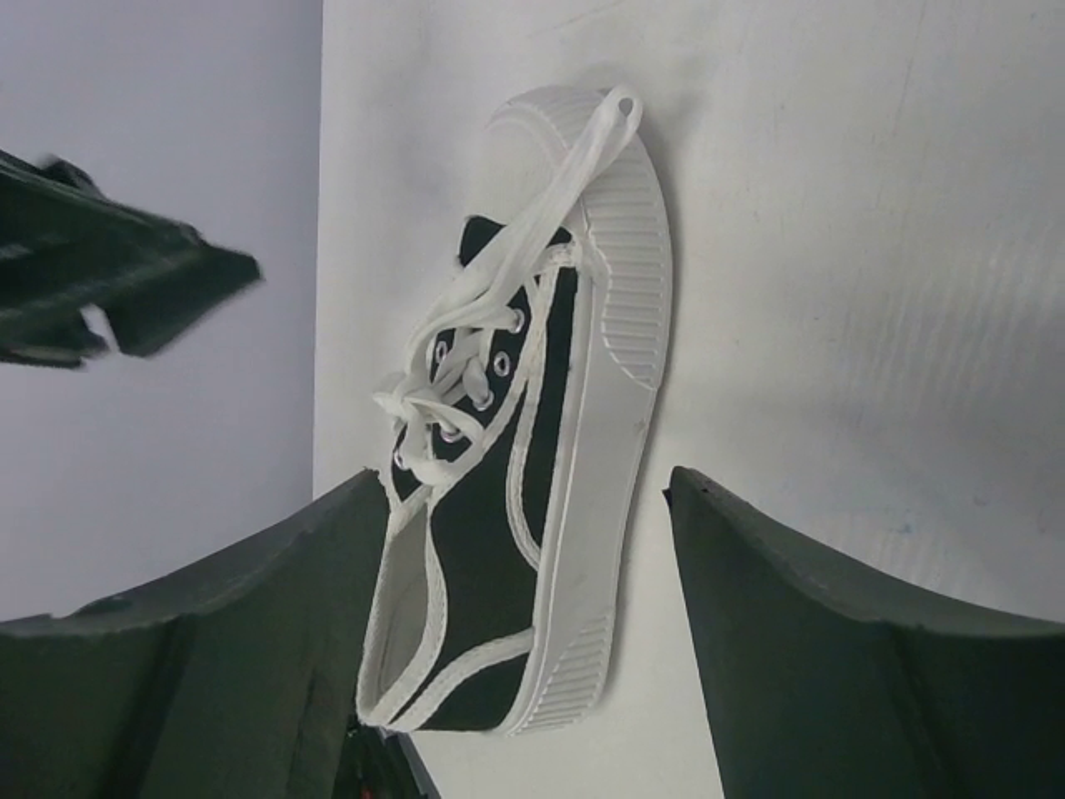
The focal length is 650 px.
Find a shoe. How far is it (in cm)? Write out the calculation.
Position in the image: (520, 403)
Edges: (455, 729), (574, 89)
Span in pixels = √((574 − 455)² + (729 − 89)²) = 651 px
Physical span ≈ 22.7 cm
Depth = focal length × physical span / span in pixels = 650 × 22.7 / 651 = 22.7 cm
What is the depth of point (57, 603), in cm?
68.4
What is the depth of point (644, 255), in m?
0.203
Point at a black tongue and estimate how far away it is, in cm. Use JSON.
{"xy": [475, 232], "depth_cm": 24.9}
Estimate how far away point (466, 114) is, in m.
0.339
